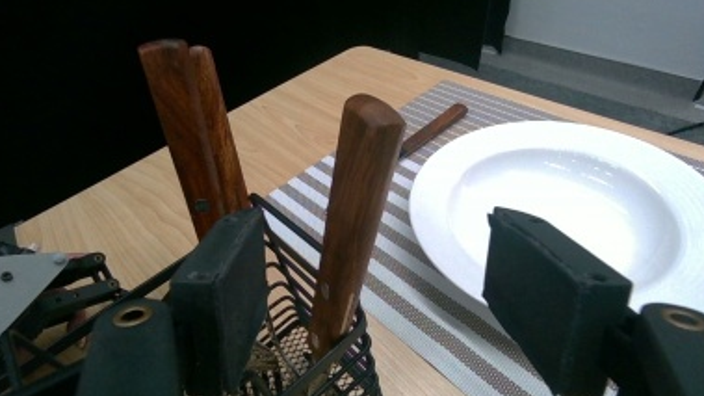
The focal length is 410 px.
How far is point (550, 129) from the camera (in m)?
0.356
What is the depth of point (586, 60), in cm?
162.0
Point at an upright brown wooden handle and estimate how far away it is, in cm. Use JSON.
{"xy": [353, 214], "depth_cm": 10.3}
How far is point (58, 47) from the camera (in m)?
0.895
